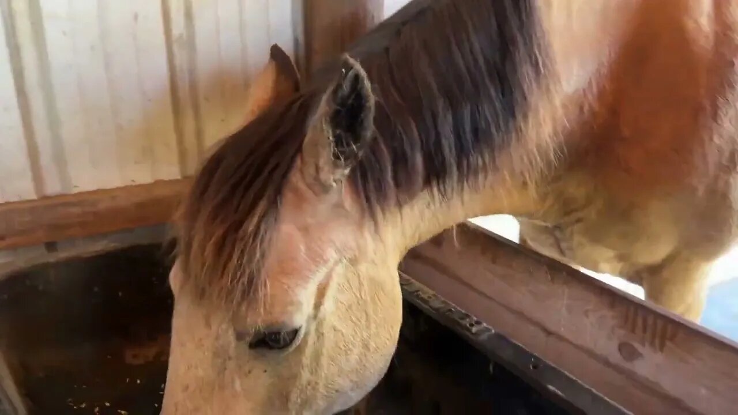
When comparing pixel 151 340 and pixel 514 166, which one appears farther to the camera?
pixel 151 340

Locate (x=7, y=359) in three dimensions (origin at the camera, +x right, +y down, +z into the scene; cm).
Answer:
(-55, 23, 98)

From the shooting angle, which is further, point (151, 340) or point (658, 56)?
point (151, 340)

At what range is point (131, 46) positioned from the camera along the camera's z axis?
1.06 metres

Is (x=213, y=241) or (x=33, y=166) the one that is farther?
(x=33, y=166)

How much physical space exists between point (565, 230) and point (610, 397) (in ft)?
0.87

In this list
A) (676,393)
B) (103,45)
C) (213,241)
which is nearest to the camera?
(213,241)

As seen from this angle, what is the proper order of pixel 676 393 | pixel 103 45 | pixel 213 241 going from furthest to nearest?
pixel 103 45, pixel 676 393, pixel 213 241

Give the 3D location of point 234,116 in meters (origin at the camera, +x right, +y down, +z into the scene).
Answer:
(-0.25, -0.17, 1.19)

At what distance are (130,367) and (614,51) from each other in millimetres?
913

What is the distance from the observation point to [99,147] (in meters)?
1.10

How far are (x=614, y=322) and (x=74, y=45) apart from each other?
0.92 meters

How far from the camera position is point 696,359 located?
2.57ft

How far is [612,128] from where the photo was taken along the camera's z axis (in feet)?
2.71

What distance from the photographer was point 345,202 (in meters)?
0.63

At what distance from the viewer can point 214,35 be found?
1.10 metres

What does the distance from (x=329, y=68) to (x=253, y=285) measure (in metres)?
0.26

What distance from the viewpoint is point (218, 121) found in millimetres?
1174

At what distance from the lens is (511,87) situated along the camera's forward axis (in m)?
0.71

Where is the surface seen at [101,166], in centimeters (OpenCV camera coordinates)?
(-47, -7, 112)

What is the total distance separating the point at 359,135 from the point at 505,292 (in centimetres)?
48

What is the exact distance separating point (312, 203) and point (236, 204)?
71mm

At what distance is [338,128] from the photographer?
56 centimetres
